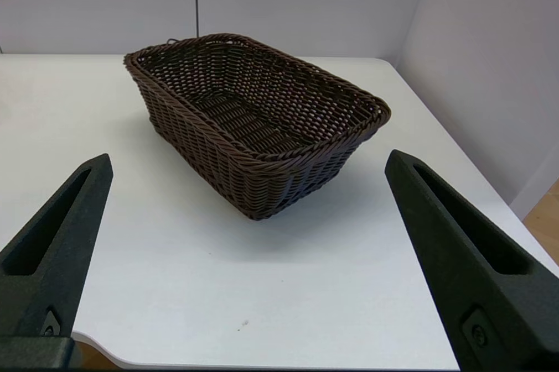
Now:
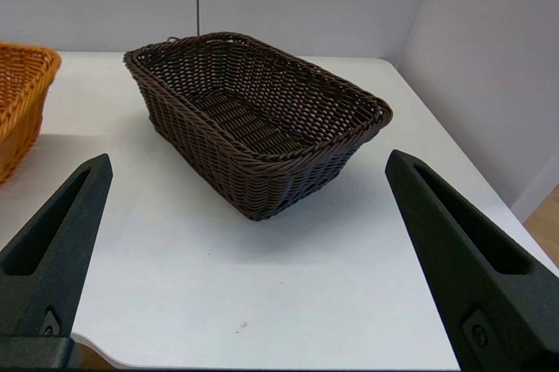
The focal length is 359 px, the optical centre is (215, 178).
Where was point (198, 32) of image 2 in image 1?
[197, 34]
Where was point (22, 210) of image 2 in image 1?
[24, 211]
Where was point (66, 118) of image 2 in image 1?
[68, 119]
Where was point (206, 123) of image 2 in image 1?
[206, 123]
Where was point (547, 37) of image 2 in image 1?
[544, 35]
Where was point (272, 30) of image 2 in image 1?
[270, 31]
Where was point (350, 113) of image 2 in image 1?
[348, 112]
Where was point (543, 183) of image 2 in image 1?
[542, 180]
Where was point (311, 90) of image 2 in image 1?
[310, 90]
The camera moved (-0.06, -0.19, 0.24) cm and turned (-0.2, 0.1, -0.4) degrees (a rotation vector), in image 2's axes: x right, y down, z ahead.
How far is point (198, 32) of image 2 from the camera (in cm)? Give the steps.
Same point in image 1: (197, 34)
Lens distortion: small
Without the rotation = (197, 34) rotated by (0.2, -0.1, 0.4) degrees = (197, 32)
Disparity in x = 197 - 198 = -1 px, too small to triangulate
Estimated depth ≈ 71.7 cm
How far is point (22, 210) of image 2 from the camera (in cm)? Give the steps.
Same point in image 1: (24, 211)
Lens distortion: small
Without the rotation = (24, 211) rotated by (0.2, -0.1, 0.4) degrees = (23, 208)
Disparity in y = 208 - 210 = -2 px, too small to triangulate
Estimated depth ≈ 37.8 cm
